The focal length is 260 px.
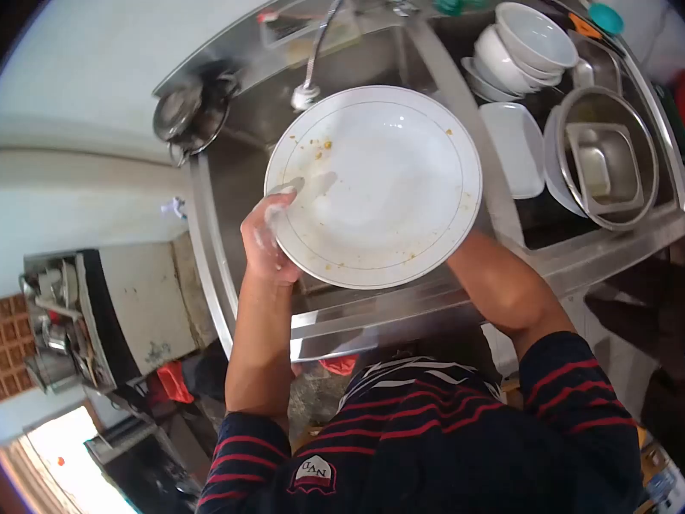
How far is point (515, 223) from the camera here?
0.347 meters

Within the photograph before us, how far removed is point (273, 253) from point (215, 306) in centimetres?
33.3

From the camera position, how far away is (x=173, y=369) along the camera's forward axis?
1571 mm

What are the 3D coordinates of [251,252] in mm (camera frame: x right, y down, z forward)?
(-94, -5, 260)

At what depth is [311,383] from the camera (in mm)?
1547

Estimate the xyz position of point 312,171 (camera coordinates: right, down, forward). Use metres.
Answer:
(-0.035, -0.097, 0.290)

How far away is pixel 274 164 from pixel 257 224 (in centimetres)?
7.6

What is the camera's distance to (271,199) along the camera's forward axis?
9.92 inches

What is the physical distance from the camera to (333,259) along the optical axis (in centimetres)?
25.8

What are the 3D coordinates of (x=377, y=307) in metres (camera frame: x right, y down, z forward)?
(0.058, 0.085, 0.433)

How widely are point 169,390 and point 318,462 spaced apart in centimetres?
201.3

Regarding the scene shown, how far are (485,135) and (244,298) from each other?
0.427 metres

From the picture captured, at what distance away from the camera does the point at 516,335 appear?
0.967 ft

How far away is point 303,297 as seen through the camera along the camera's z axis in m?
0.767

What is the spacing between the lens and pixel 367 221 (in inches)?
10.64

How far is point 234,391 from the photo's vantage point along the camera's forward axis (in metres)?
0.306

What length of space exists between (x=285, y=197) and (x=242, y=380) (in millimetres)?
235
